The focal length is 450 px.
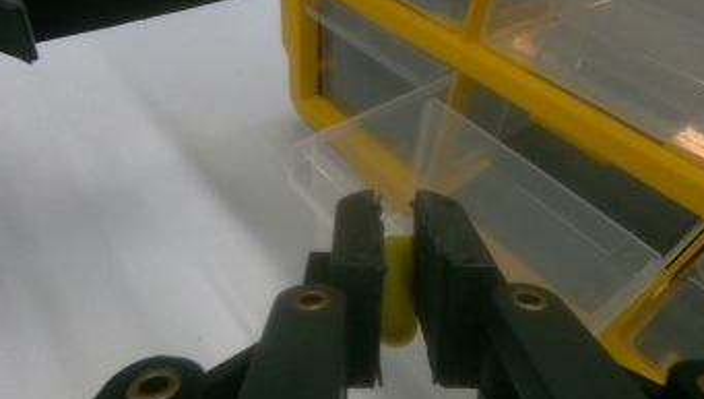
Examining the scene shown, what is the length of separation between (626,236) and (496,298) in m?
0.114

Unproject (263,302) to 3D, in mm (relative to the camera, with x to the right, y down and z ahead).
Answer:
(-47, 55, 241)

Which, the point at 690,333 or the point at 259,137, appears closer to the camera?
the point at 690,333

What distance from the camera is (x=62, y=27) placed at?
0.420 meters

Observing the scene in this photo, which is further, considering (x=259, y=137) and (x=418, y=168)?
(x=259, y=137)

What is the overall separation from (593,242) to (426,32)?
121 millimetres

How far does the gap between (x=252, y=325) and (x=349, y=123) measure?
118 millimetres

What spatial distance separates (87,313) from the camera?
230 millimetres

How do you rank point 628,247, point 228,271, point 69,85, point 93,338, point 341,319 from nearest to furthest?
point 341,319 → point 628,247 → point 93,338 → point 228,271 → point 69,85

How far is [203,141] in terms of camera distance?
0.326m

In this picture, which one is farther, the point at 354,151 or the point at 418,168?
the point at 418,168

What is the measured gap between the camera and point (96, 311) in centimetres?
23.1

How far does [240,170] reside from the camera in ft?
1.011

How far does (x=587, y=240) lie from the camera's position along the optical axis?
17.1 cm

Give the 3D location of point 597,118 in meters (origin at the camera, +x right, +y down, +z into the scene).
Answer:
(0.094, -0.031, 0.170)

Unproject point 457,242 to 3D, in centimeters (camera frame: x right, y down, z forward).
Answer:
(1.9, 0.8, 8.2)

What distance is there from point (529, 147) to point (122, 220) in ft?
0.766

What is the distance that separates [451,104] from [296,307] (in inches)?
6.91

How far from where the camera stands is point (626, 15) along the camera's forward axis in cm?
15.6

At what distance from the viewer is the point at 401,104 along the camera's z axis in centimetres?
19.8

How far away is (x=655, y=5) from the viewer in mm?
149

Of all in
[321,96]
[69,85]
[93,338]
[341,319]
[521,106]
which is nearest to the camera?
[341,319]
